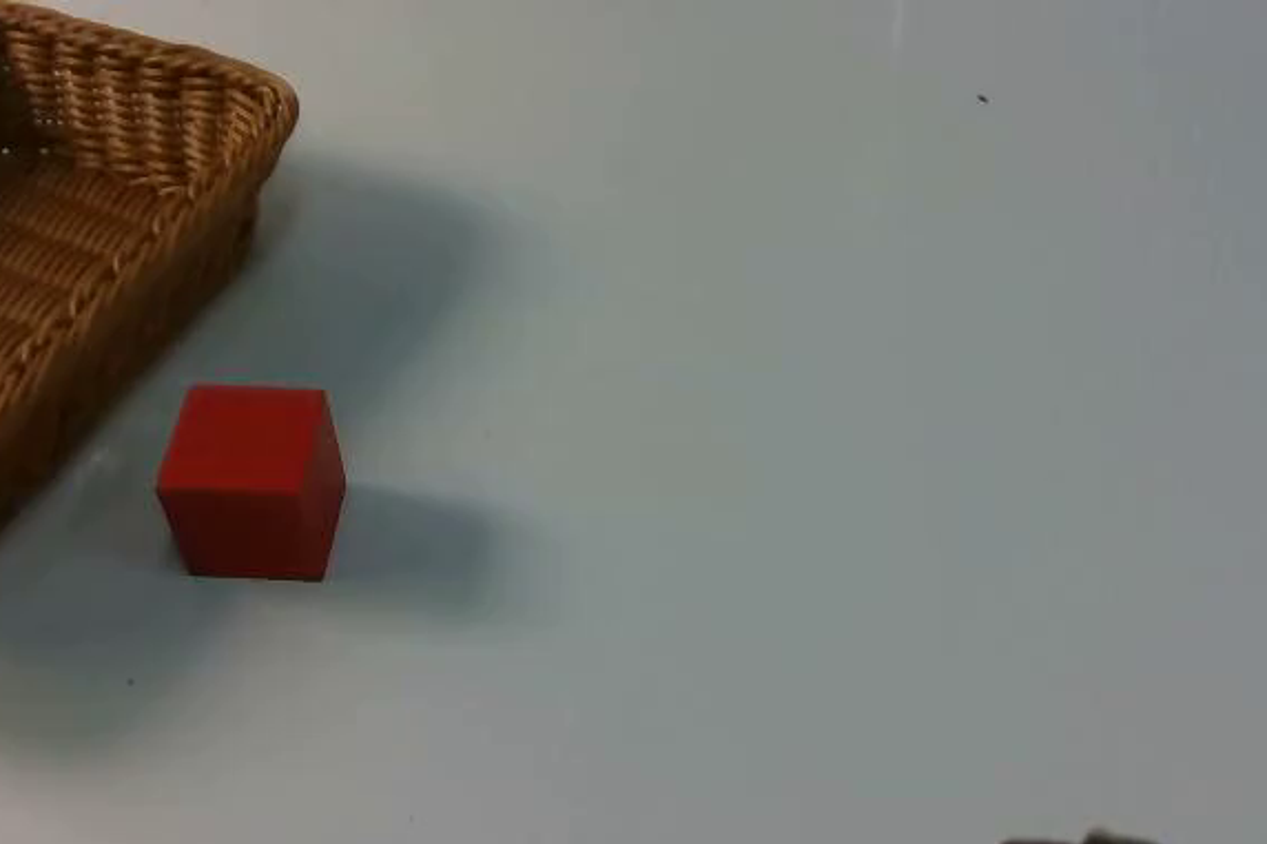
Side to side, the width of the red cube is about 7 cm.
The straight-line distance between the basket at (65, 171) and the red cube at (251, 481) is 27 cm.
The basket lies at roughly 63 cm from the camera.
